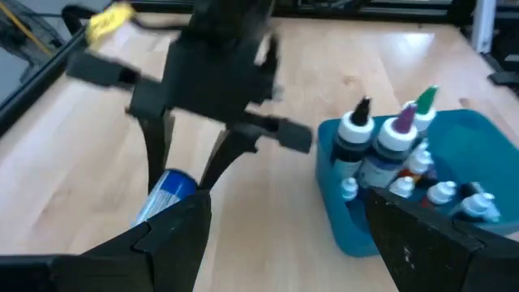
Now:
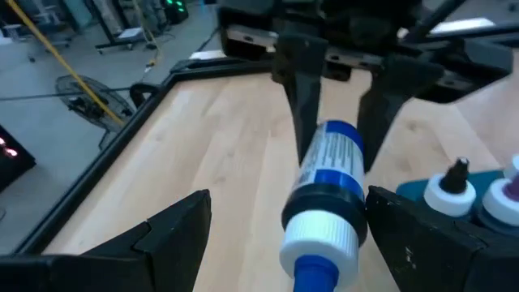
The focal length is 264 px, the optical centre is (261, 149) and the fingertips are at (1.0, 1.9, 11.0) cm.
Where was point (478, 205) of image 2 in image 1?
[375, 137]
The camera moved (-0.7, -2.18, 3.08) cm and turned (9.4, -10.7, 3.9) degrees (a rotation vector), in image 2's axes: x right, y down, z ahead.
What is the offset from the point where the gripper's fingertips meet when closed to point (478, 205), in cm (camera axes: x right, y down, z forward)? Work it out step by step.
In image 1: (375, 137)
Lens distortion: small
With the camera's turn undone = (375, 137) rotated by (-9.4, 10.7, -3.9) degrees = (440, 171)
Disparity in x = 440 - 478 = -38 px
Pixels from centre = 440 - 261 = 179 px
Depth = (focal length * move right - pixels from centre * move ahead) / disparity = (264 * (-0.7) - 179 * 3.08) / (-38) = (-184.8 - 551.32) / (-38) = -736.12 / (-38) = 19.4 cm
Right of the camera ~ 16.2 cm
Down from the camera ~ 4.2 cm
Offset = (right, down, depth) - fingertips = (16.2, 4.2, 19.4) - (1.0, 1.9, 11.0) = (15.2, 2.3, 8.4) cm
Between the fingers? no
